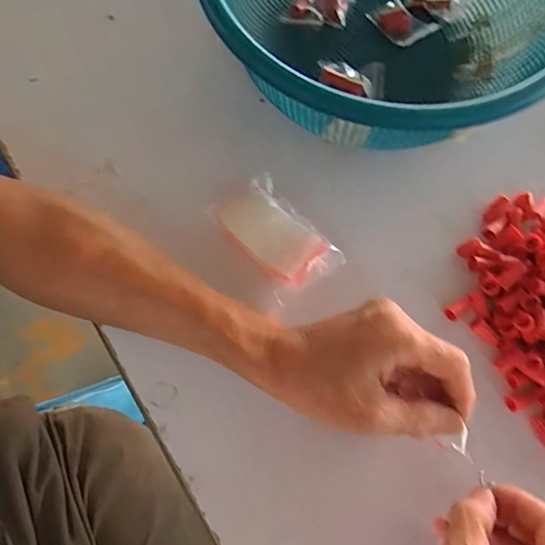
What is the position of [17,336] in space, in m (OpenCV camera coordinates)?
(-0.717, 0.181, 1.206)

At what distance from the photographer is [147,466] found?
1.286ft

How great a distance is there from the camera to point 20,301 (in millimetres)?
1171

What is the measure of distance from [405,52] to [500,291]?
228 millimetres

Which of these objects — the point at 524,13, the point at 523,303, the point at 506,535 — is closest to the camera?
the point at 506,535

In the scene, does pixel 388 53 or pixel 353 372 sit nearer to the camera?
pixel 353 372

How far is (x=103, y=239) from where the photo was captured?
28.4 cm

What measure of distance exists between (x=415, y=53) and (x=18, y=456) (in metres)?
0.494

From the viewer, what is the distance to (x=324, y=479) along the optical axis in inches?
12.28

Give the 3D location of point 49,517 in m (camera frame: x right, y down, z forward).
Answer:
(-0.187, 0.205, 0.360)

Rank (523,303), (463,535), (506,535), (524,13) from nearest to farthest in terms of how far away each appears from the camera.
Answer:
1. (463,535)
2. (506,535)
3. (523,303)
4. (524,13)

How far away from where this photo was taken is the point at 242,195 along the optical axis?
35.3cm

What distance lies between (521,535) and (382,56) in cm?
38.5

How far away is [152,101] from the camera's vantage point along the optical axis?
30.27 inches

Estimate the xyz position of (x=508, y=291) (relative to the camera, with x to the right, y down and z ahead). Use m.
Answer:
(0.180, 0.015, 0.327)

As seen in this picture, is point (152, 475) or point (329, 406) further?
point (152, 475)

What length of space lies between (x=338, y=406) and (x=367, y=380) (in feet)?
0.074

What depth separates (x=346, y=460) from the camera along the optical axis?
1.030 ft

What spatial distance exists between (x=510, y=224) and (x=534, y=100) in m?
0.110

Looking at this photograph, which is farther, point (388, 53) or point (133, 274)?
point (388, 53)

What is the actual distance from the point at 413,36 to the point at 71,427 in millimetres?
489

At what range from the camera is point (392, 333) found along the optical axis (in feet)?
0.806

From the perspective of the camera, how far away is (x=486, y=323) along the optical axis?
33.2 centimetres
